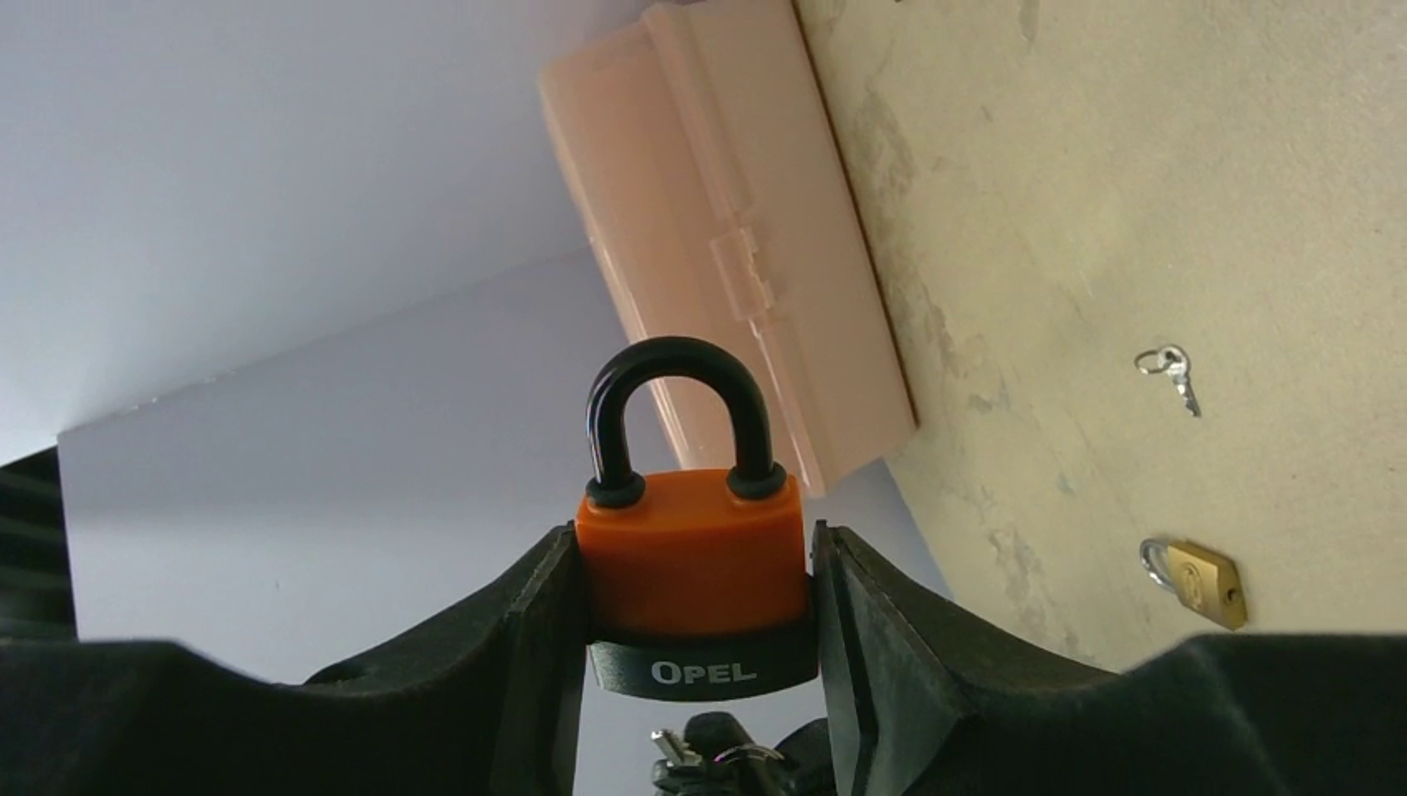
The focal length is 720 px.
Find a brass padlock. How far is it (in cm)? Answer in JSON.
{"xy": [1193, 571], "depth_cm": 35.2}
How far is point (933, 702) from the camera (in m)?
0.068
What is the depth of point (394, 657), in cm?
7.9
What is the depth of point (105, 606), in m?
0.820
